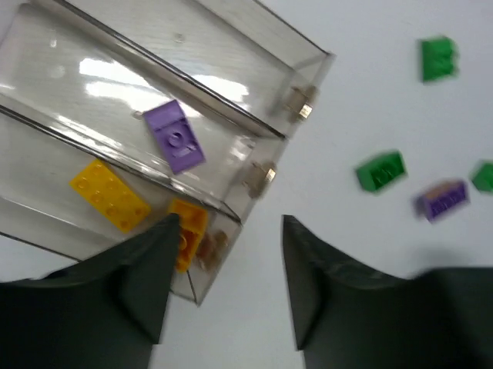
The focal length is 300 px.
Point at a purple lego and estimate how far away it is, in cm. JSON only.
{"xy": [166, 121], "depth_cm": 25.8}
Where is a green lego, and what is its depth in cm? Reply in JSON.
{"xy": [439, 54], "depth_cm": 33.8}
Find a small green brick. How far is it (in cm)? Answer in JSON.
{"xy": [380, 171], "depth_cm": 34.0}
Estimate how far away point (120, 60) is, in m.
0.260
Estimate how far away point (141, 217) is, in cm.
26.9
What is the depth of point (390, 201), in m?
0.377
